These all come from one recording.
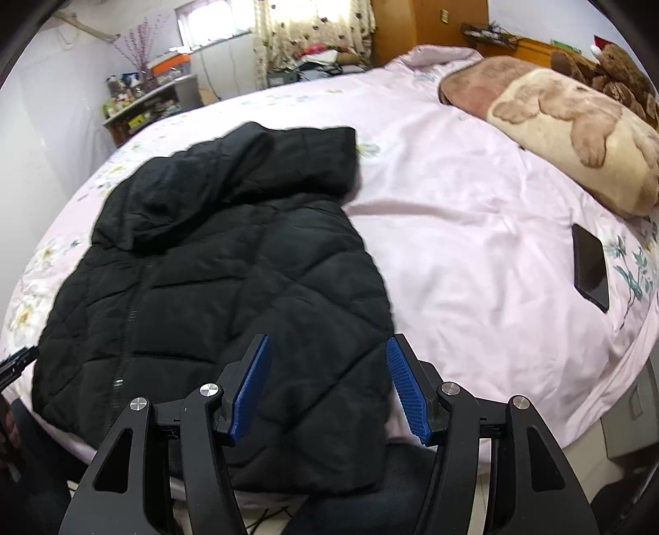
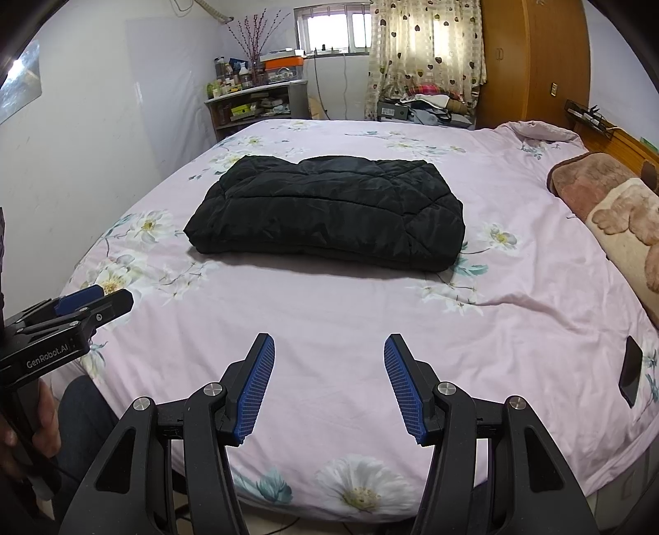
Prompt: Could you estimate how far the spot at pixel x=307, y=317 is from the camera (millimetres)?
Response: 344 mm.

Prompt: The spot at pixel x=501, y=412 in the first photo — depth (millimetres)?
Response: 61 mm.

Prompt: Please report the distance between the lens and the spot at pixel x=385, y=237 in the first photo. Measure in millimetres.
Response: 274 mm.

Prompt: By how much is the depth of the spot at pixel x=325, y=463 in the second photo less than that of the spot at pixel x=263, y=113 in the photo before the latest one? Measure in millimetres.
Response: 456 mm.

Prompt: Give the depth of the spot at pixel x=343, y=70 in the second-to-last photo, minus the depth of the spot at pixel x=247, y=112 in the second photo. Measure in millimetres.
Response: -280 mm.

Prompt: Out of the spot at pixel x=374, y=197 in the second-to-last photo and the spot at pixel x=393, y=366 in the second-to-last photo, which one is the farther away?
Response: The spot at pixel x=374, y=197 in the second-to-last photo.

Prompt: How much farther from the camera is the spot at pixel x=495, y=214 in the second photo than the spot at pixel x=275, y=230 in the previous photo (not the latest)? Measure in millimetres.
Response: 239 mm.

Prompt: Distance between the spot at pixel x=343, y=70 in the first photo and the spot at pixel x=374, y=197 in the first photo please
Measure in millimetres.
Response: 1651 mm.

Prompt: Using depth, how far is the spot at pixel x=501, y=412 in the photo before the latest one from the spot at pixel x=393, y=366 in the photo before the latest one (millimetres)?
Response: 52 mm.

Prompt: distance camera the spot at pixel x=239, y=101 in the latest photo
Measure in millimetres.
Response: 1587 mm.

